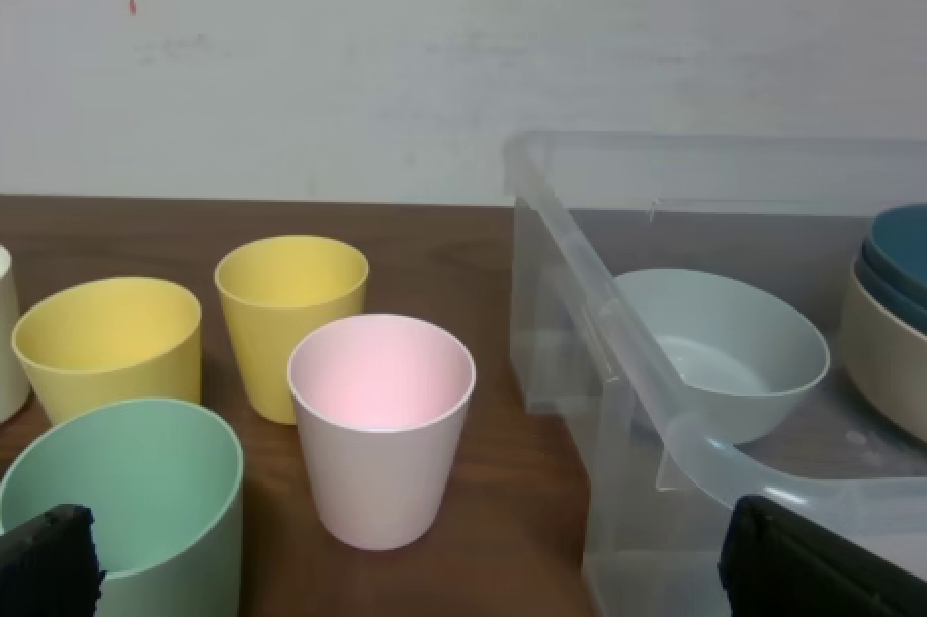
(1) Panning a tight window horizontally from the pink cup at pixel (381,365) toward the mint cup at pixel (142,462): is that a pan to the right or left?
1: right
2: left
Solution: 2
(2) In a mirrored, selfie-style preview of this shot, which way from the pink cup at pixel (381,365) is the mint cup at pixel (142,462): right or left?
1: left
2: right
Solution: 2
